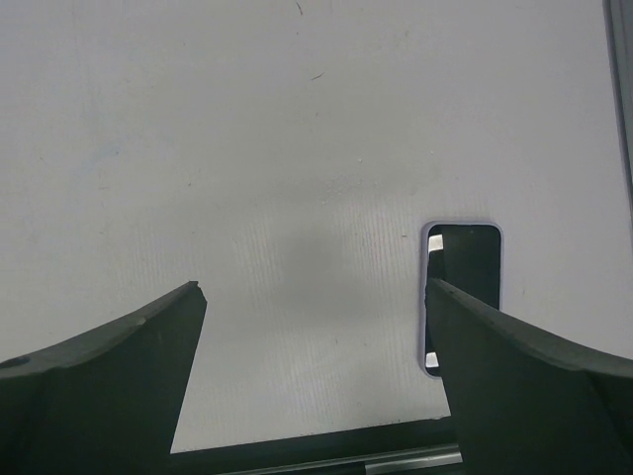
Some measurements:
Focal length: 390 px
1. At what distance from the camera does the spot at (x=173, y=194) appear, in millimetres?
371mm
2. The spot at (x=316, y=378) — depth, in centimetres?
37.3cm
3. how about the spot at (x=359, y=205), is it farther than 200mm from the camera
yes
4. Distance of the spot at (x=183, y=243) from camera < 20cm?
no
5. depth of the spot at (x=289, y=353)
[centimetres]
37.3cm
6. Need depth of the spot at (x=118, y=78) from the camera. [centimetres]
36.9cm
